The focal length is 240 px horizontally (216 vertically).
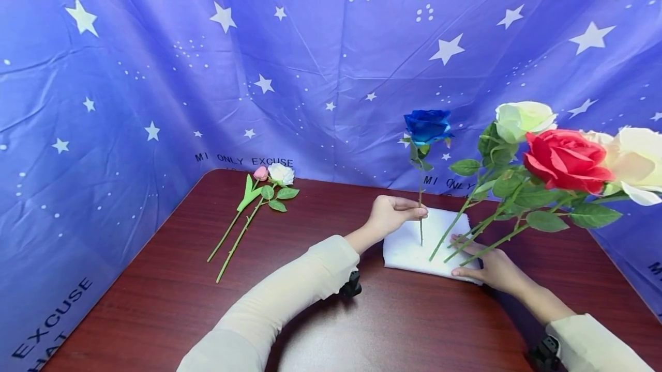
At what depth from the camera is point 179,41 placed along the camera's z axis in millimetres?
427

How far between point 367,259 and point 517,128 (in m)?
0.358

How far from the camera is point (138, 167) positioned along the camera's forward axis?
465 mm

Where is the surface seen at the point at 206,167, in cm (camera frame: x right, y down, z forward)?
(-35.1, -6.1, 69.5)

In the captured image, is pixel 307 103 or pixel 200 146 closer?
pixel 307 103

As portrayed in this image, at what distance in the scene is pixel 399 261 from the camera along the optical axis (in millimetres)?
491

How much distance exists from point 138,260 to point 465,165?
652 millimetres

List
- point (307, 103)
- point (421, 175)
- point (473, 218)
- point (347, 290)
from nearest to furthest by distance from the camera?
point (347, 290) → point (307, 103) → point (473, 218) → point (421, 175)

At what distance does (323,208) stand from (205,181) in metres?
0.349

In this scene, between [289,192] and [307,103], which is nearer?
[307,103]

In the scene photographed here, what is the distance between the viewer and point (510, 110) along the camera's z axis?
0.331 meters

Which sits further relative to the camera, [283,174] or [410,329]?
[283,174]

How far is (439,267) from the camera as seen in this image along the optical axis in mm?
485

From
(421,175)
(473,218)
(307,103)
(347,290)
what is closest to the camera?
(347,290)

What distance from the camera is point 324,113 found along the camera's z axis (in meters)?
0.504

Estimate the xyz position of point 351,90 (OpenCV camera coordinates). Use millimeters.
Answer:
(45, -202, 460)

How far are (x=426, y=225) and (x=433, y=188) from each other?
146 mm

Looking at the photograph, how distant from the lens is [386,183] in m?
0.661

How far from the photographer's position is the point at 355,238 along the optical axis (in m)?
0.392

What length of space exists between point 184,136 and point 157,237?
26.9 cm

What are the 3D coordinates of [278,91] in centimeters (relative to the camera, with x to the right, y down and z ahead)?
(-10.3, -22.2, 50.6)

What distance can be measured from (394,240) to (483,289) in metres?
0.191

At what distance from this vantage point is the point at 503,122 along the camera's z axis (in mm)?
338
